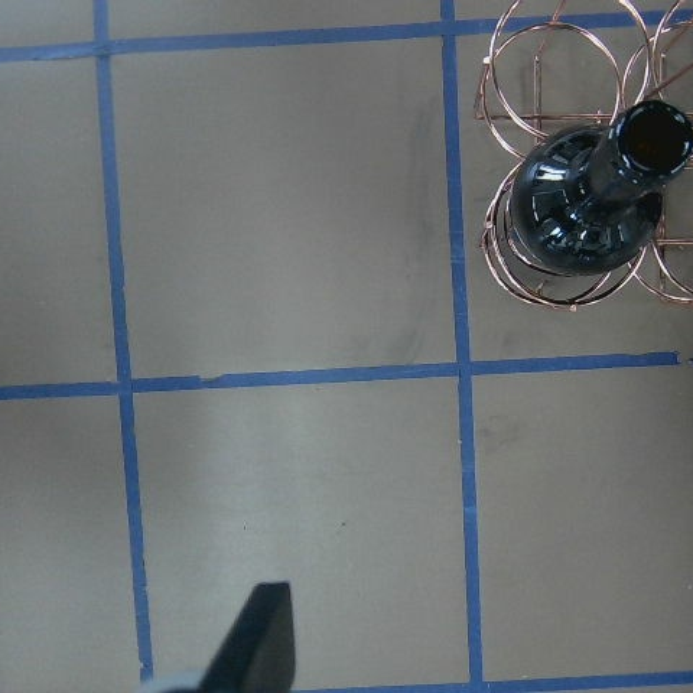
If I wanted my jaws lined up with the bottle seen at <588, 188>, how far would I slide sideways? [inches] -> 1.8 in right
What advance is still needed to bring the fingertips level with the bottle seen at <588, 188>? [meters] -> 0.121 m
